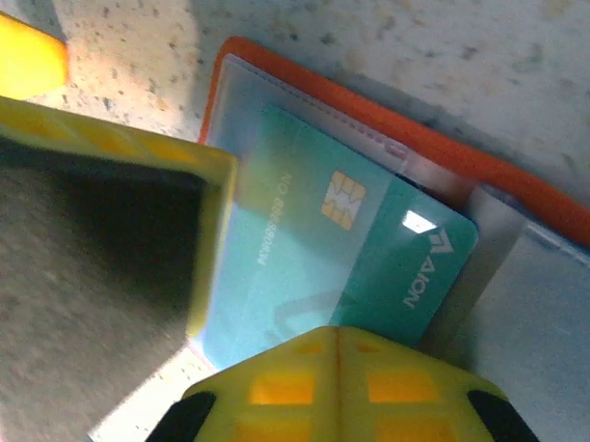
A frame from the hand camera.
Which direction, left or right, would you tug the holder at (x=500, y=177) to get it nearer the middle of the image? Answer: left
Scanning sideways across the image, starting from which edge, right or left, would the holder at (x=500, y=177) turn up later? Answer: left
